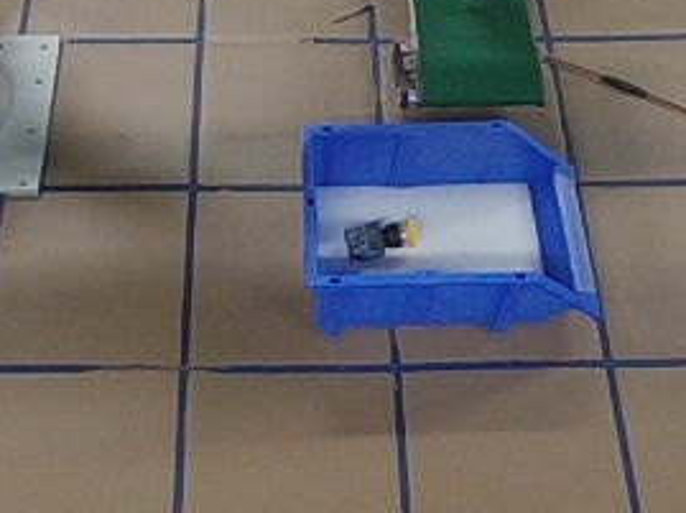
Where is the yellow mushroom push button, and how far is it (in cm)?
(365, 241), 108.1 cm
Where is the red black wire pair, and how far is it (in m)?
(618, 85), 1.251 m
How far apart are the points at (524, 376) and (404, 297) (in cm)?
16.8
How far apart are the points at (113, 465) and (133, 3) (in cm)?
66.3
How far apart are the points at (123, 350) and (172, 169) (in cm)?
24.8
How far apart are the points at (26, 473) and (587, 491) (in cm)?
59.5
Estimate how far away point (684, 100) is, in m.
1.233
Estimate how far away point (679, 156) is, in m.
1.192
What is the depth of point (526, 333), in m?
1.078
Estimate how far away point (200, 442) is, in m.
1.021
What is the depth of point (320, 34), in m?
1.304
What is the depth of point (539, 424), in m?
1.025
